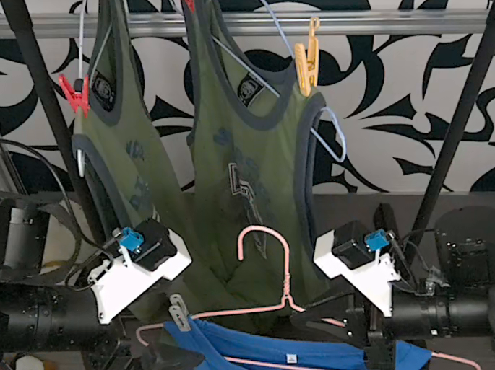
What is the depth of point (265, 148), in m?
0.71
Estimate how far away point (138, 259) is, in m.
0.43
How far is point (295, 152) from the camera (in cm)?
66.0
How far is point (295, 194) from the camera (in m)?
0.72
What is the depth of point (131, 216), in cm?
68.8
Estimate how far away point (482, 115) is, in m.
1.13
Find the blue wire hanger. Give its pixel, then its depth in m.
(329, 129), 1.158 m
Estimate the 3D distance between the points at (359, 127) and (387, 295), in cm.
70.0
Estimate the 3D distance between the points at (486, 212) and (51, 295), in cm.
36.4
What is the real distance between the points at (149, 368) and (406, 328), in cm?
23.4
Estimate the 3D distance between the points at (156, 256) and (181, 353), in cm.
10.2
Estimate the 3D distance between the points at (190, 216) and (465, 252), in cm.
59.9
